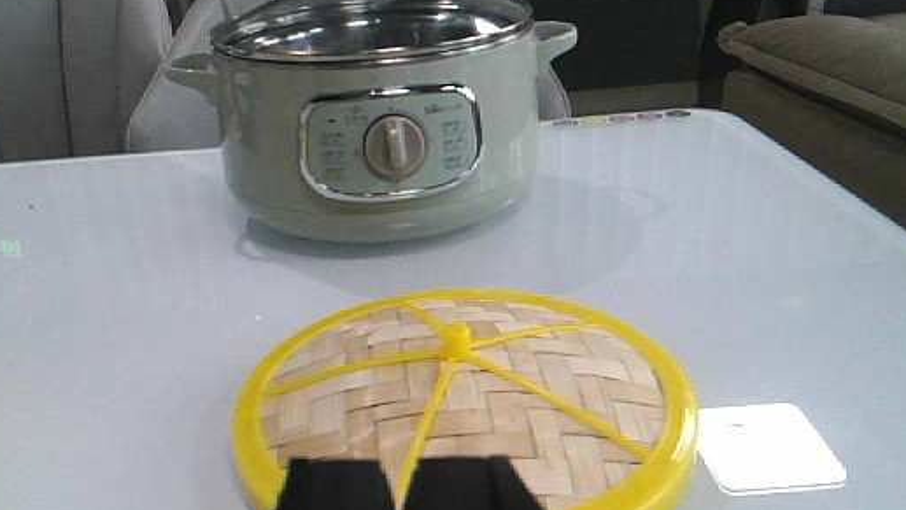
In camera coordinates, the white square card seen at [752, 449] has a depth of forty centimetres.
